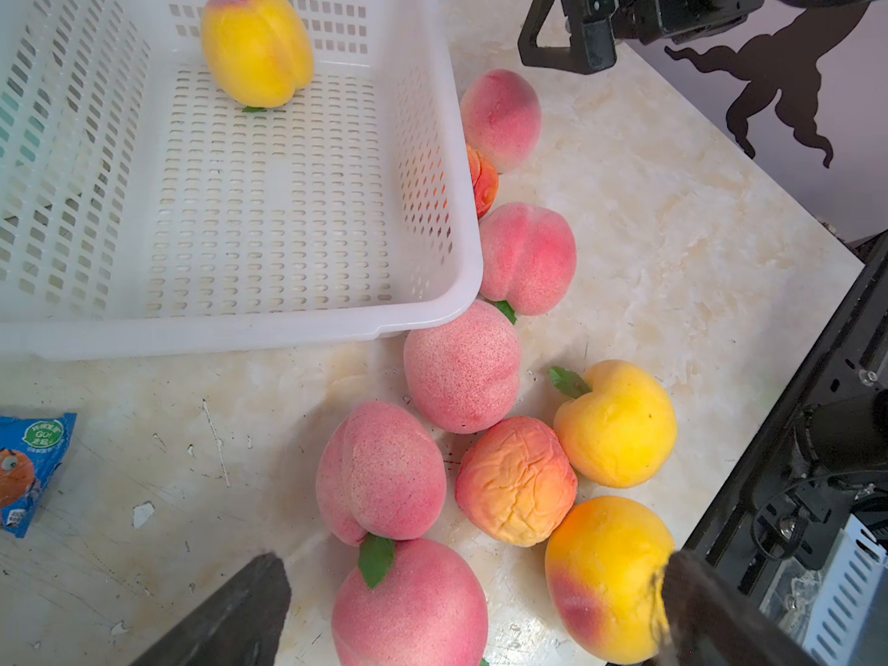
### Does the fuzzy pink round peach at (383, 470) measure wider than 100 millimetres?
Nope.

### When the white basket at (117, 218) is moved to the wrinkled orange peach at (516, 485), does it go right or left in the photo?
right

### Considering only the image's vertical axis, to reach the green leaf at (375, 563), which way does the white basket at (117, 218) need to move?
down

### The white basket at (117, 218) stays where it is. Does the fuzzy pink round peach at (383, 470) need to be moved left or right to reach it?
left

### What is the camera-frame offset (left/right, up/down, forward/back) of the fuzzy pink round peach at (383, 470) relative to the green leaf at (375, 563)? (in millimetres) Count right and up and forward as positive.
1, 40, 12

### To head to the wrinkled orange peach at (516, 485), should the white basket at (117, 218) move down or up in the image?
down

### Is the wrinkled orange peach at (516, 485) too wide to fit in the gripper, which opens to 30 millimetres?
Yep.

